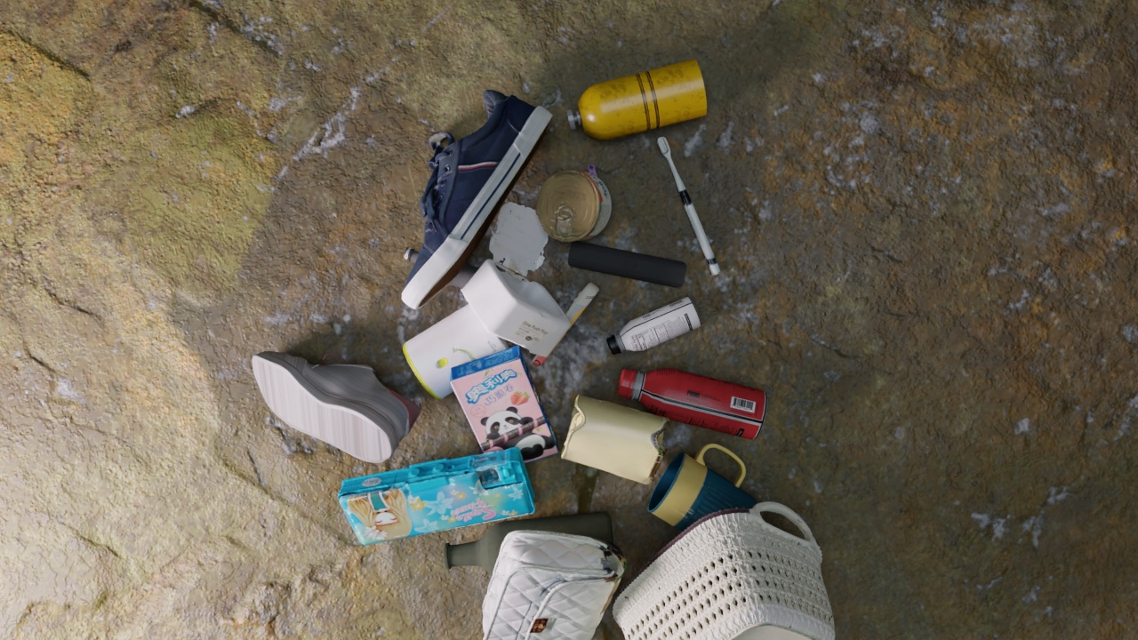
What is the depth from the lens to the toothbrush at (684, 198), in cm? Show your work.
Opposite edges: (659, 136), (717, 275)
Actual span across the line of sight ≈ 18.8 cm
Span in the image = √((717 - 659)² + (275 - 136)²) = 151 px
Focal length ≈ 820 px
Distance from the camera = focal length · actual span / span in the image = 820 · 18.8 / 151 = 102.1 cm
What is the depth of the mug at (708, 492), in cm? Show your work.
Opposite edges: (647, 503), (746, 471)
Actual span across the line of sight ≈ 12.5 cm
Span in the image = √((746 - 647)² + (503 - 471)²) = 104 px
Distance from the camera = focal length · actual span / span in the image = 820 · 12.5 / 104 = 98.6 cm
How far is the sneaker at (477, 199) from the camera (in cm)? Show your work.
Opposite edges: (523, 101), (402, 302)
Actual span across the line of sight ≈ 28.0 cm
Span in the image = √((523 - 402)² + (302 - 101)²) = 235 px
Distance from the camera = focal length · actual span / span in the image = 820 · 28.0 / 235 = 97.7 cm
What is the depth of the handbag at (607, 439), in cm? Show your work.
Opposite edges: (569, 425), (663, 453)
Actual span across the line of sight ≈ 11.7 cm
Span in the image = √((663 - 569)² + (453 - 425)²) = 98 px
Distance from the camera = focal length · actual span / span in the image = 820 · 11.7 / 98 = 97.9 cm
